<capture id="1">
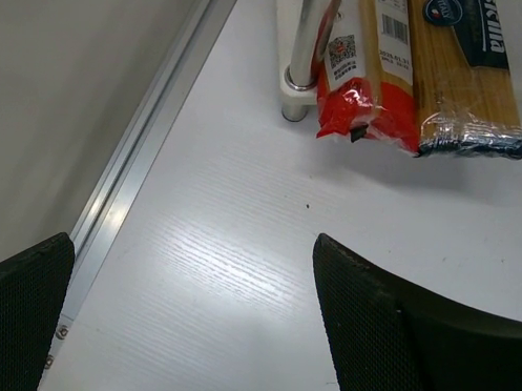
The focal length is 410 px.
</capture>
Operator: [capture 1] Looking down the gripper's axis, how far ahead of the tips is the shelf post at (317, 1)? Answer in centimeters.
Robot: About 17.7 cm along the axis.
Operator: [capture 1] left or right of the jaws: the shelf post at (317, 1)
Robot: I'm going with right.
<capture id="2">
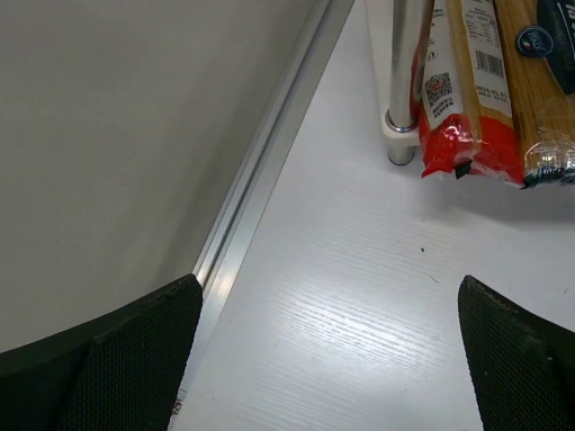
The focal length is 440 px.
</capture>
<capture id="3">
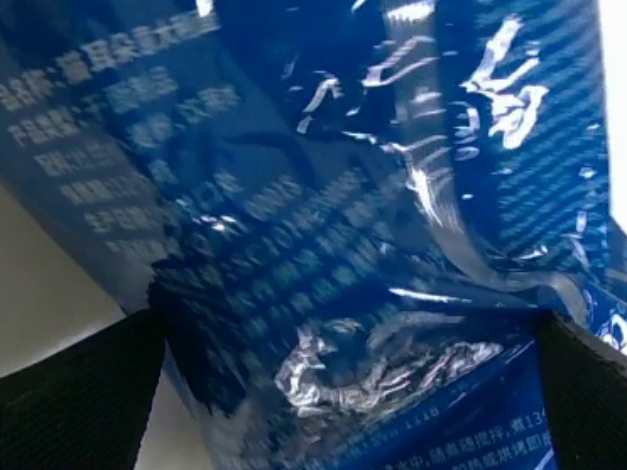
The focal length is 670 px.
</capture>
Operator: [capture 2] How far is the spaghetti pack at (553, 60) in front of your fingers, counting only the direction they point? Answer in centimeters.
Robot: Something like 24.2 cm.
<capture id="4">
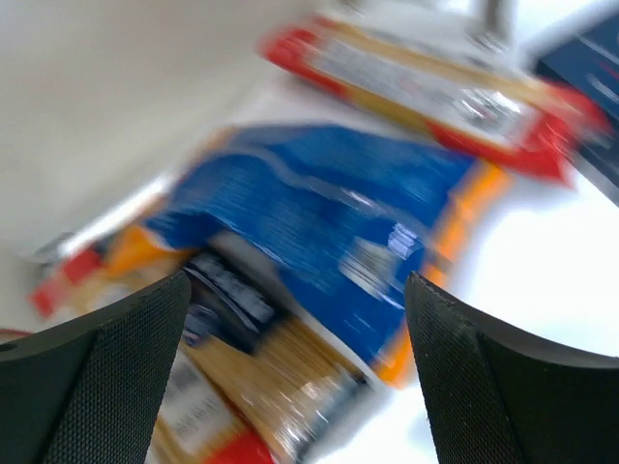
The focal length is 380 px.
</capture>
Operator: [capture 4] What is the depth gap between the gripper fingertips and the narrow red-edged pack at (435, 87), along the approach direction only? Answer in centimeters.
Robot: Approx. 19.3 cm.
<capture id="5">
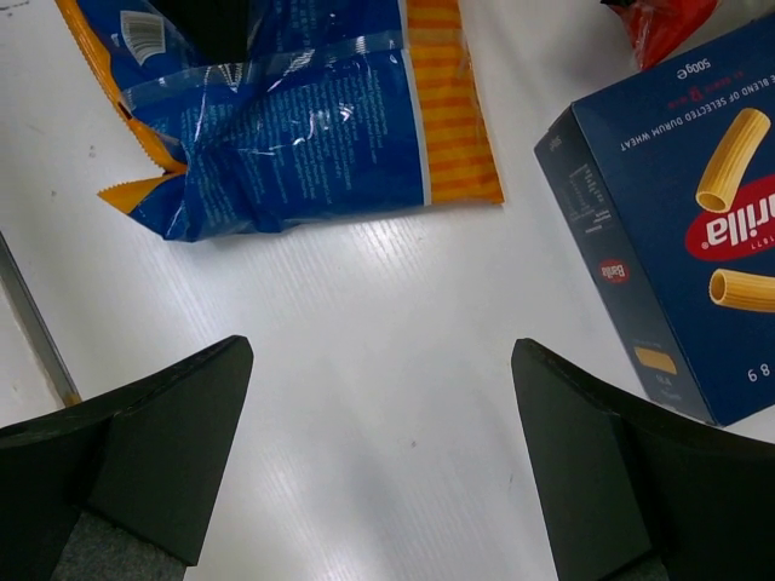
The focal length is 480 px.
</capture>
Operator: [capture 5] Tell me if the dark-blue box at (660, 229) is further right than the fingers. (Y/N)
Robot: Y.
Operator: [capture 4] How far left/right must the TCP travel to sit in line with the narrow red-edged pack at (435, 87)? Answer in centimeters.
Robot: Roughly 10.2 cm to the right for the narrow red-edged pack at (435, 87).
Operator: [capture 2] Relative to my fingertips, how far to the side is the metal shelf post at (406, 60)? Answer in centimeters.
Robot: Just about 4.6 cm to the right.
